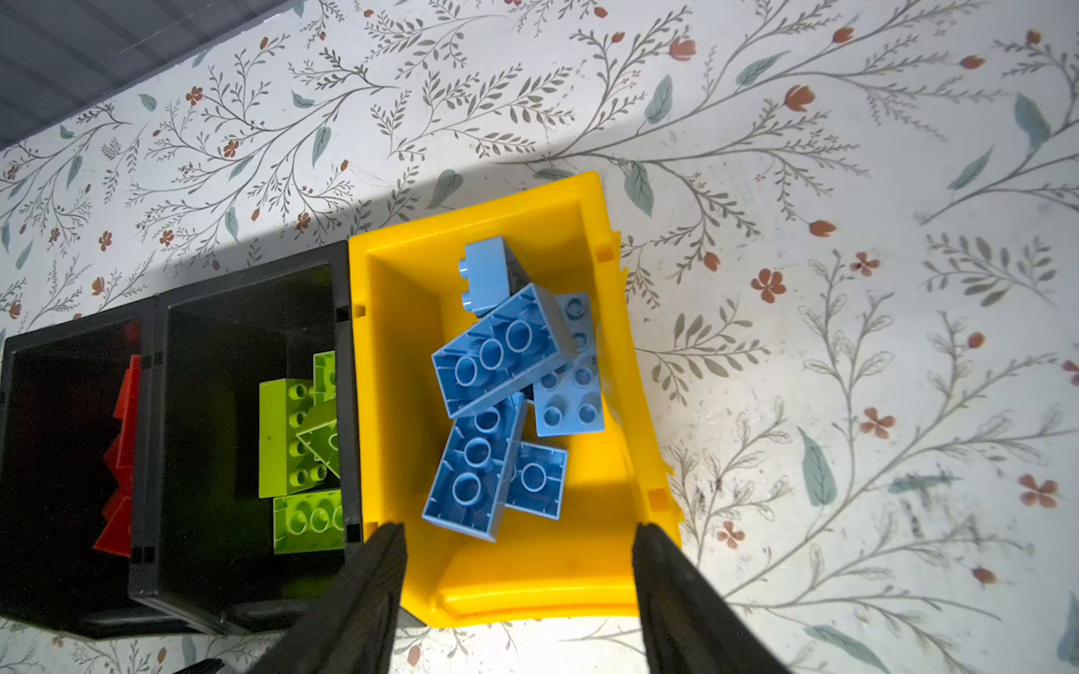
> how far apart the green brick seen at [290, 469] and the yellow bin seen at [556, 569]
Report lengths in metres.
roughly 0.163m
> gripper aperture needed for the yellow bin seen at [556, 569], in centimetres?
roughly 11.9cm
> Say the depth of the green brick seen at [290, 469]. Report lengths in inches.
roughly 8.8in
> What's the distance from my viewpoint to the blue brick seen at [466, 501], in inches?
roughly 6.7in
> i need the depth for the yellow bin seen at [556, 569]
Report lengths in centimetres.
roughly 17.8cm
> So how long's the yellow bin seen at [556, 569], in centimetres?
roughly 17.9cm
